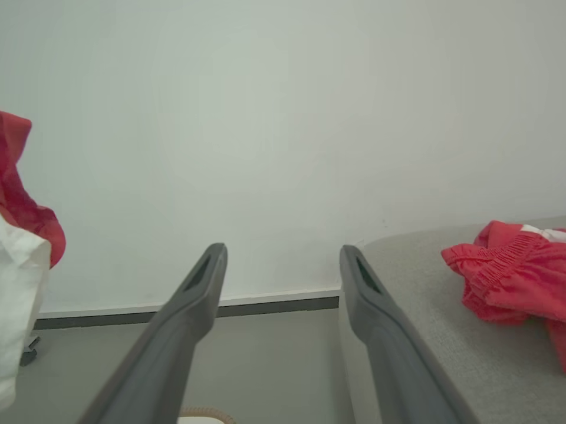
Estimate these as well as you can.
Prompt: Figure out the depth difference between the point at (x=338, y=33) and the closer point at (x=410, y=300)
Response: 0.260 m

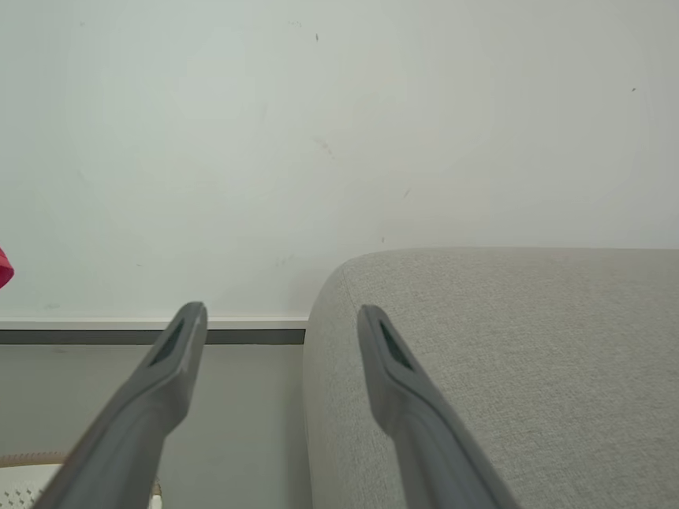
Prompt: Figure out the depth difference between the point at (x=644, y=141) and the closer point at (x=174, y=481)
Response: 0.249 m

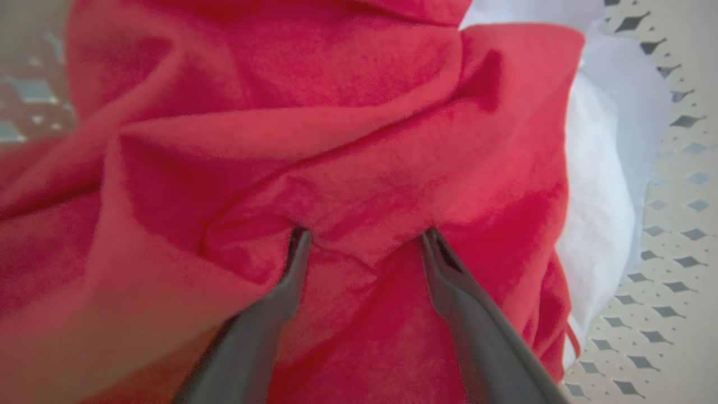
Prompt: Figure out the depth difference between the point at (x=582, y=184) and the closer point at (x=517, y=385)
Response: 0.075 m

